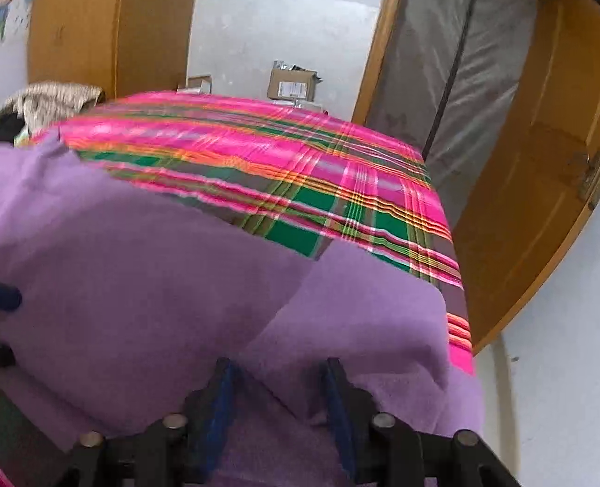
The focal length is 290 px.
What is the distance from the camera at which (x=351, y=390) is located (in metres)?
0.09

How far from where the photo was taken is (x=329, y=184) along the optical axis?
314 mm

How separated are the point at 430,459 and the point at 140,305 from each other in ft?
0.48

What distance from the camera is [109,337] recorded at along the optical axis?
0.370 feet

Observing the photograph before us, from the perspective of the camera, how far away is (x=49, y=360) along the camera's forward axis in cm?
9.3

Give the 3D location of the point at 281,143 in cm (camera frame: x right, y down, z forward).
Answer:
(-2.4, -14.5, 39.6)

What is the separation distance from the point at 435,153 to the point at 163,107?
1.53m

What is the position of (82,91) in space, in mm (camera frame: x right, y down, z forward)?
(-826, -663, 777)

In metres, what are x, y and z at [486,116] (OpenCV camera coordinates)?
(1.093, -0.796, 1.307)

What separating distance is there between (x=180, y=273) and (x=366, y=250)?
14.5cm

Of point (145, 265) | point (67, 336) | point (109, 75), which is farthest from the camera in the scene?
point (109, 75)

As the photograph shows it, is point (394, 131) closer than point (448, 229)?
No

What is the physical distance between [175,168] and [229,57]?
1370mm

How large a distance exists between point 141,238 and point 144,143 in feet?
0.81

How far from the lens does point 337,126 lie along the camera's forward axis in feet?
1.89

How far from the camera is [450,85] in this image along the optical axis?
1289 mm

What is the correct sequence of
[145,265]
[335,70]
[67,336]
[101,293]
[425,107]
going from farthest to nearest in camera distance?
[425,107] > [335,70] > [145,265] > [101,293] > [67,336]

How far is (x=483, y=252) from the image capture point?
1166 mm

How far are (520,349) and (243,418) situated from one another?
1315mm

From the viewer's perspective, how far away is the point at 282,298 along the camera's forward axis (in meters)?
0.15

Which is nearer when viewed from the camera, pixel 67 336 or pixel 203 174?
pixel 67 336

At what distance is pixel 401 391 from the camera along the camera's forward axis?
0.354ft

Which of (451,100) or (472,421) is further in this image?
(451,100)
